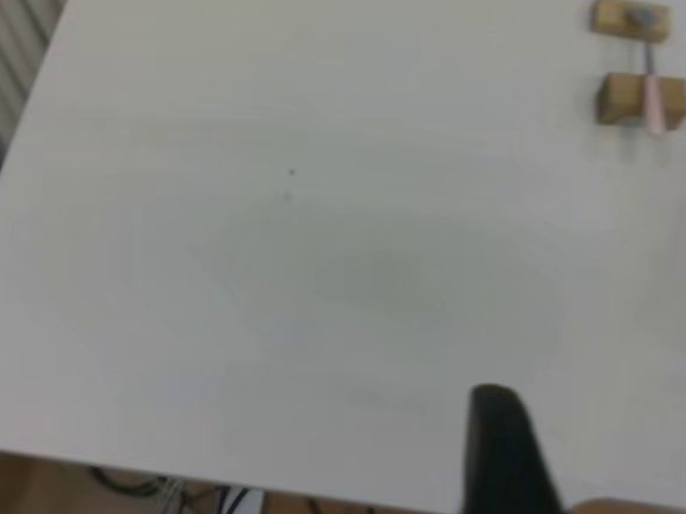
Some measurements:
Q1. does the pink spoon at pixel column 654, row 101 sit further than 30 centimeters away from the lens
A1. yes

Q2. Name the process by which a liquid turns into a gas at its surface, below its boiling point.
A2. Evaporation

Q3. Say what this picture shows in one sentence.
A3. A mostly bare white tabletop is seen from above, with a small pink and grey utensil resting across two wooden blocks in the upper right corner.

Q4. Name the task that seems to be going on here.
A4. Possibly picking up a small utensil

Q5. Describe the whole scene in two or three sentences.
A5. A white table fills most of the view, nearly empty except for a slim pink and grey utensil lying across two light brown blocks near the top right corner. A blurry dark shape, likely part of the gripper, reaches in from the bottom edge. Below the table's near edge, some cables lie on a brown floor.

